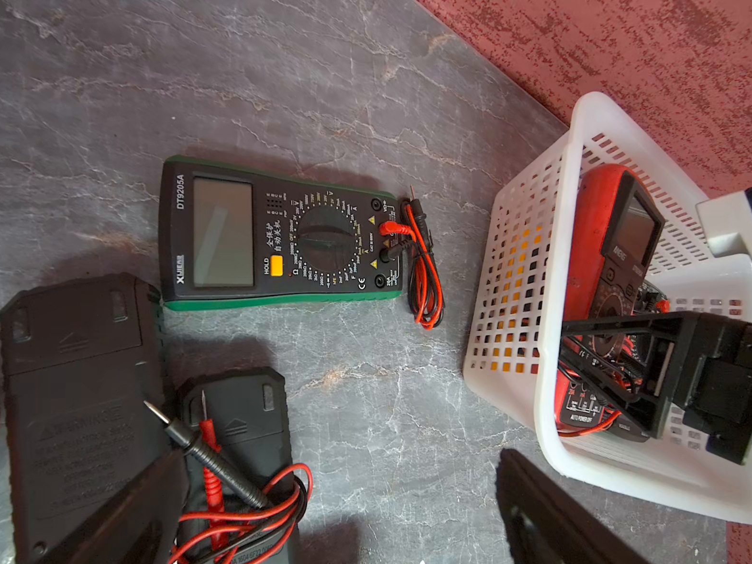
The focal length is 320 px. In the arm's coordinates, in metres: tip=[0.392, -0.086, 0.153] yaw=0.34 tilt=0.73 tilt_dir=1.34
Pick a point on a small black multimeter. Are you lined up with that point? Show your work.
Small black multimeter: at (240, 427)
Going straight down, the gripper lands at: (260, 398)
Offset right in the picture ~ -0.010 m
Offset up in the picture ~ -0.014 m
Picture right, in the arm's axes = (cos(yaw), sin(yaw)) = (cos(0.34), sin(0.34)) = (0.943, 0.333)
Picture up, in the arm's axes = (-sin(yaw), cos(yaw)) = (-0.333, 0.943)
Move = offset right * picture right + offset up * picture up = -0.010 * (0.943, 0.333) + (-0.014) * (-0.333, 0.943) = (-0.005, -0.017) m
Target = tip + move = (0.392, -0.086) + (-0.005, -0.017) = (0.387, -0.103) m
Distance to move = sqrt((-0.005)**2 + (-0.017)**2) = 0.018 m
Lined up (within 0.02 m)? 0.018 < 0.02, so yes
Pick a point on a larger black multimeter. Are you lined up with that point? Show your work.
Larger black multimeter: at (76, 397)
Going straight down, the gripper lands at: (260, 398)
Offset right in the picture ~ -0.085 m
Offset up in the picture ~ 0.010 m
Picture right, in the arm's axes = (cos(yaw), sin(yaw)) = (cos(0.34), sin(0.34)) = (0.943, 0.333)
Picture up, in the arm's axes = (-sin(yaw), cos(yaw)) = (-0.333, 0.943)
Move = offset right * picture right + offset up * picture up = -0.085 * (0.943, 0.333) + 0.010 * (-0.333, 0.943) = (-0.083, -0.019) m
Target = tip + move = (0.392, -0.086) + (-0.083, -0.019) = (0.309, -0.105) m
Distance to move = sqrt((-0.083)**2 + (-0.019)**2) = 0.085 m
Lined up (within 0.02 m)? 0.085 >= 0.02, so no
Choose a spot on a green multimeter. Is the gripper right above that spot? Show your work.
Green multimeter: at (280, 233)
Going straight down, the gripper lands at: (260, 398)
Offset right in the picture ~ 0.012 m
Offset up in the picture ~ 0.097 m
Picture right, in the arm's axes = (cos(yaw), sin(yaw)) = (cos(0.34), sin(0.34)) = (0.943, 0.333)
Picture up, in the arm's axes = (-sin(yaw), cos(yaw)) = (-0.333, 0.943)
Move = offset right * picture right + offset up * picture up = 0.012 * (0.943, 0.333) + 0.097 * (-0.333, 0.943) = (-0.021, 0.095) m
Target = tip + move = (0.392, -0.086) + (-0.021, 0.095) = (0.371, 0.009) m
Distance to move = sqrt((-0.021)**2 + 0.095**2) = 0.097 m
Lined up (within 0.02 m)? 0.097 >= 0.02, so no
